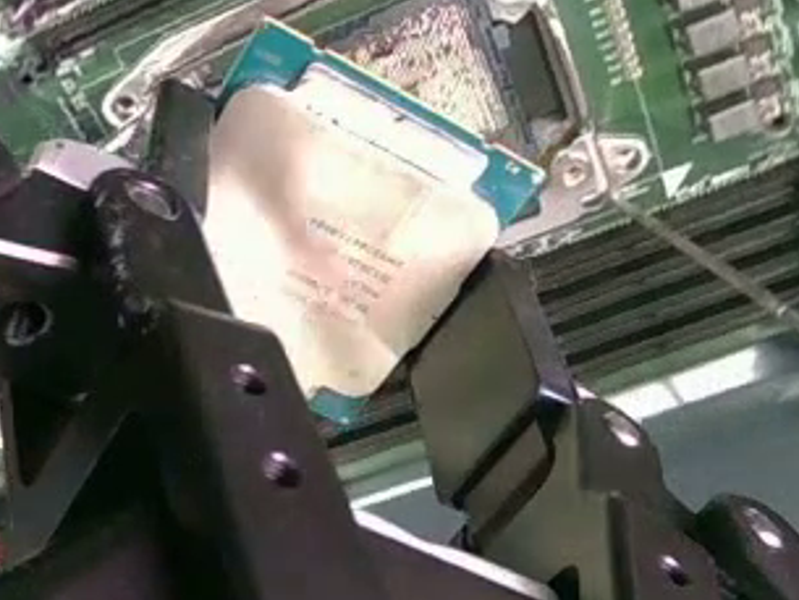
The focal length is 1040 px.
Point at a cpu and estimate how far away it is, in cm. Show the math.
Location: (352, 231)
Edge pixels: (218, 98), (446, 303)
Apparent size = √((446 - 218)² + (303 - 98)²) = 307 px
Actual size ≈ 4.3 cm
Depth = focal length · actual size / apparent size = 1040 · 4.3 / 307 = 14.6 cm
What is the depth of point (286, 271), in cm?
14.2
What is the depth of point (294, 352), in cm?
15.5
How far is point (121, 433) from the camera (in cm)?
9.2
